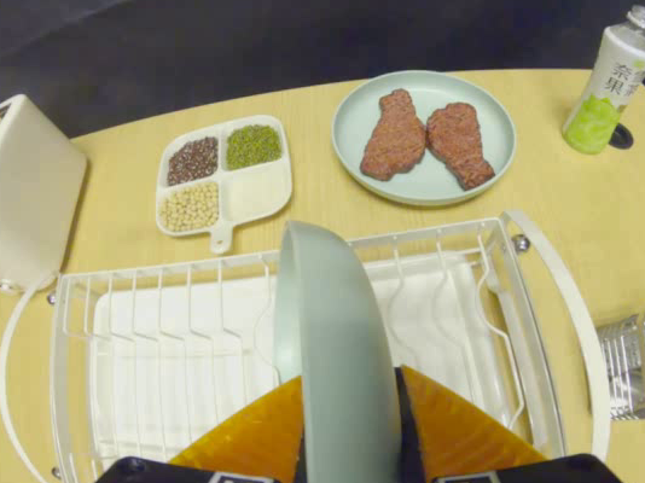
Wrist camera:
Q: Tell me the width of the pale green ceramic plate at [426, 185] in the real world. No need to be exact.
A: 21 cm
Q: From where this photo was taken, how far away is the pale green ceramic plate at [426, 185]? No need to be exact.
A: 41 cm
